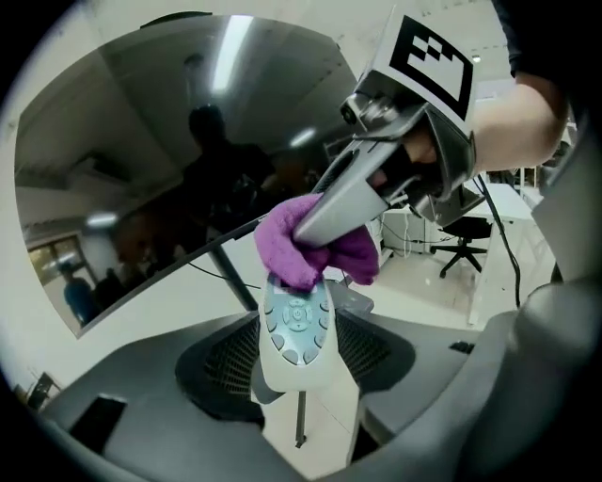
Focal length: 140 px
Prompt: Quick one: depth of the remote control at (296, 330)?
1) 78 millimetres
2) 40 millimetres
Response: 1

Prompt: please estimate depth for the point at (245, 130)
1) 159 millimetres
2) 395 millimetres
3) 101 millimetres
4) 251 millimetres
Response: 4

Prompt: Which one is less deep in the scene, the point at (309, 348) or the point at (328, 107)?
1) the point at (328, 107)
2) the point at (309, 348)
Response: 2

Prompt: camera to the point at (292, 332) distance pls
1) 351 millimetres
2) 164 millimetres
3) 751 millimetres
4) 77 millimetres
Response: 4

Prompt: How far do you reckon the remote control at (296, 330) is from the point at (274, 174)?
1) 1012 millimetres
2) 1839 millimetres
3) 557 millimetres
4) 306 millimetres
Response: 4

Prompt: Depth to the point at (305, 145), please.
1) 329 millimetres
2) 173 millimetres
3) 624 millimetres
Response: 1

